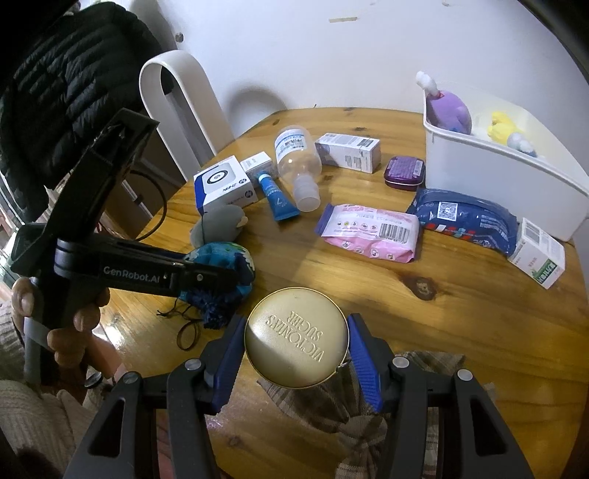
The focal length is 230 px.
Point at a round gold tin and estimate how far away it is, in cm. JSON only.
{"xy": [296, 337], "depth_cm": 9.9}
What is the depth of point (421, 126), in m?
0.346
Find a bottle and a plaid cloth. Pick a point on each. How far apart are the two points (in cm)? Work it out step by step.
Bottle: pixel (297, 162), depth ≈ 24.8 cm
Plaid cloth: pixel (342, 413), depth ≈ 11.0 cm
Offset across the image ≈ 20.2 cm
Depth offset = 24.8 - 11.0 = 13.8 cm
Distance = √(offset across the image² + depth offset²) = √(20.2² + 13.8²) = 24.5 cm
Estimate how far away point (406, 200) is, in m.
0.228
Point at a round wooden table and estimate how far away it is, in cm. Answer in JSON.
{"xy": [459, 295], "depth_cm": 15.5}
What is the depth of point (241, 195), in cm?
27.1
